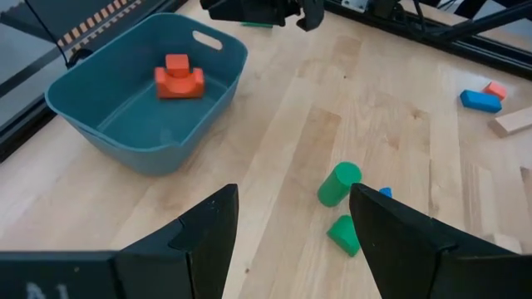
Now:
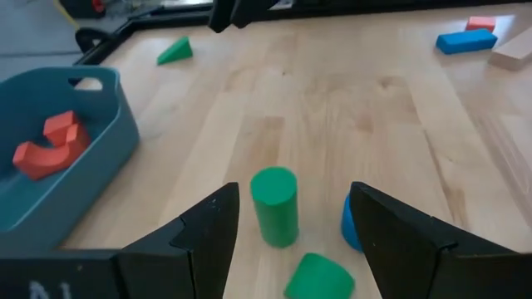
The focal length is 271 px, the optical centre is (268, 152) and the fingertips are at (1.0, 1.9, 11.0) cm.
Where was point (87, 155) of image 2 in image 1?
[216, 107]
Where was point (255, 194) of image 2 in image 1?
[337, 174]
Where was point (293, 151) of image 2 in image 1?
[344, 145]
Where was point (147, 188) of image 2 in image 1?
[240, 138]
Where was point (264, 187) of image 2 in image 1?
[342, 173]
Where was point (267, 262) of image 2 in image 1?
[319, 212]
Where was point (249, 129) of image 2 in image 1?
[315, 117]
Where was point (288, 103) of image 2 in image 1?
[345, 104]
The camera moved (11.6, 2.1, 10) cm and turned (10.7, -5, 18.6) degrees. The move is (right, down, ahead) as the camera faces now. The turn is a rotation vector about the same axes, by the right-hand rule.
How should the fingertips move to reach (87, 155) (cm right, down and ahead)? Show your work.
Same point in image 1: (216, 107)
Lens distortion: small
Corrected for the turn = (216, 107) rotated by (-10.7, 5, -18.6) degrees = (237, 172)
Parallax in x = 237 - 87 = 150 px
Pixels from centre = 237 - 268 = -31 px
Depth = (focal length * move right - pixels from centre * move ahead) / parallax = (271 * 11.6 - (-31) * 10) / 150 = (3143.6 - (-310)) / 150 = 3453.6 / 150 = 23.0 cm
Right of the camera = (x - centre x) * depth / focal length = (87 - 268) * 23.0 / 271 = -15.4 cm
Down from the camera = (y - centre y) * depth / focal length = (155 - 152) * 23.0 / 271 = 0.3 cm
Offset = (right, down, depth) - fingertips = (-15.4, 0.3, 23.0) - (1.0, 1.9, 11.0) = (-16.4, -1.6, 12.0) cm
Would the fingertips close on that exact spot? no
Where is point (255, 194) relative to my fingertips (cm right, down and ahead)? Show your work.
Same point in image 1: (337, 174)
Lens distortion: small
Corrected for the turn = (337, 174) rotated by (-10.7, 5, -18.6) degrees = (377, 198)
Parallax in x = 377 - 255 = 122 px
Pixels from centre = 377 - 268 = 109 px
Depth = (focal length * move right - pixels from centre * move ahead) / parallax = (271 * 11.6 - 109 * 10) / 122 = (3143.6 - 1090) / 122 = 2053.6 / 122 = 16.8 cm
Right of the camera = (x - centre x) * depth / focal length = (255 - 268) * 16.8 / 271 = -0.8 cm
Down from the camera = (y - centre y) * depth / focal length = (194 - 152) * 16.8 / 271 = 2.6 cm
Offset = (right, down, depth) - fingertips = (-0.8, 2.6, 16.8) - (1.0, 1.9, 11.0) = (-1.8, 0.7, 5.8) cm
Would the fingertips close on that exact spot? no
